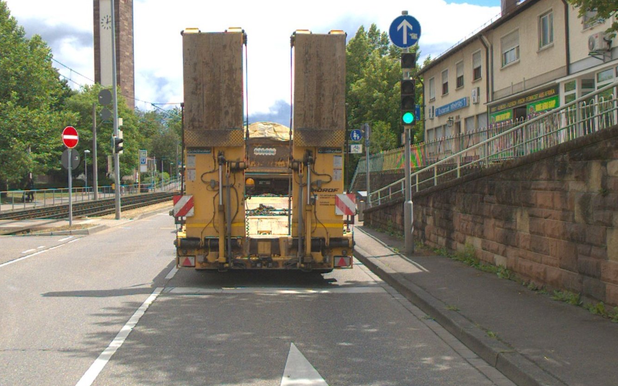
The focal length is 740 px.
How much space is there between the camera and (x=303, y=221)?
1019cm

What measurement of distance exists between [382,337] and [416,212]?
857cm

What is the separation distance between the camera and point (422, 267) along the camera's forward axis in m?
11.7

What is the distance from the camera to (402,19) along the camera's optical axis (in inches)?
545

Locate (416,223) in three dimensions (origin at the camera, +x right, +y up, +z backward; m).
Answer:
(2.26, -0.60, -15.80)

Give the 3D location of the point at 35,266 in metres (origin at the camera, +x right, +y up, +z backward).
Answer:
(-4.81, -1.23, -12.86)

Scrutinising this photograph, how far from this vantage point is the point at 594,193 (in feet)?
25.5

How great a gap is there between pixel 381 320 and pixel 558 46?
22.4m

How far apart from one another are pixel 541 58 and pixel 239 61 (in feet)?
73.5

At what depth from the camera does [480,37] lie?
35957 mm

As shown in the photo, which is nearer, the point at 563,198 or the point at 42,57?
the point at 563,198

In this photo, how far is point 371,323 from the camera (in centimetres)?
806

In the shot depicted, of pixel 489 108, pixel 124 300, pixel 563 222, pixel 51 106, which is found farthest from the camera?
pixel 51 106

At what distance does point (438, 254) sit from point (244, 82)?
17.6 ft

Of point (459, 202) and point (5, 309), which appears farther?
point (459, 202)

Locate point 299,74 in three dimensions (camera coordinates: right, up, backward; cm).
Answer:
(-13, 154, -1011)

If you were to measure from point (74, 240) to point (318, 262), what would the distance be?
1026 centimetres

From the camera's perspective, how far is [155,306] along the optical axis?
352 inches

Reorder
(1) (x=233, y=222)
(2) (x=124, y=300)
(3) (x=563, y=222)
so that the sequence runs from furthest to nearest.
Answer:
1. (1) (x=233, y=222)
2. (2) (x=124, y=300)
3. (3) (x=563, y=222)

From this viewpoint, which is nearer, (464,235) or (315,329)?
(315,329)

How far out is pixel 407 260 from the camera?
12.7 meters

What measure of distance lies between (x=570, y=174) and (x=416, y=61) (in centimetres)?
6378

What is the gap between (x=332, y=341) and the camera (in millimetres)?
7154
